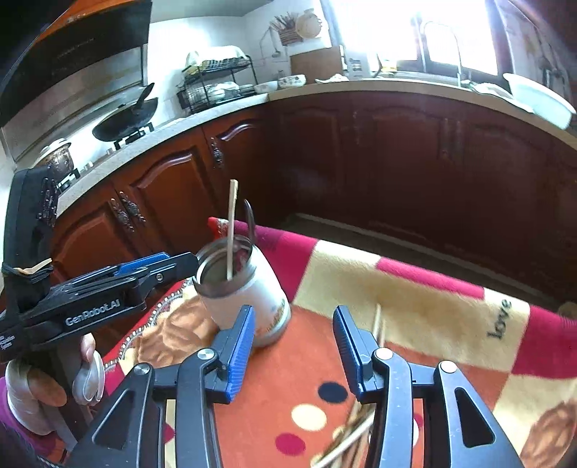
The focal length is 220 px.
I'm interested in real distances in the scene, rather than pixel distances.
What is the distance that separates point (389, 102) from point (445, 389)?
0.86 m

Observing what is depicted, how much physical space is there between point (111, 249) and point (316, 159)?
3.041 feet

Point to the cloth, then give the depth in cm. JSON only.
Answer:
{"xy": [415, 306], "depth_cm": 24.1}

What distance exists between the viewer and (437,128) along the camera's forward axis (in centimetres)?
54.7

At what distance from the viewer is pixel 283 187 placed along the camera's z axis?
1188 millimetres

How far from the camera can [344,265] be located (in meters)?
0.30

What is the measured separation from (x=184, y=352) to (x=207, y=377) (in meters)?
0.28

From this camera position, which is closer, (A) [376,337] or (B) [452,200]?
(A) [376,337]

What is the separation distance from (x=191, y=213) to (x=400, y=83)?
903 millimetres

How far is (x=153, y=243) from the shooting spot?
0.69 metres

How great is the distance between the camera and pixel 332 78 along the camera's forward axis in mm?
779

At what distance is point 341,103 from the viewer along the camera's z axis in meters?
0.71

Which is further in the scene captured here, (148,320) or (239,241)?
(148,320)

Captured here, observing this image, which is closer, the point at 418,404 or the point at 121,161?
the point at 418,404

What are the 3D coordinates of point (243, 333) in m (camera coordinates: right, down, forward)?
(-0.020, 0.033, 0.091)

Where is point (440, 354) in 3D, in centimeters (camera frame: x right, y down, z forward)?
(18.2, 11.9, 20.6)

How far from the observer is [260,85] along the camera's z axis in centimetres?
103.4

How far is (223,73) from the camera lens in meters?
1.01
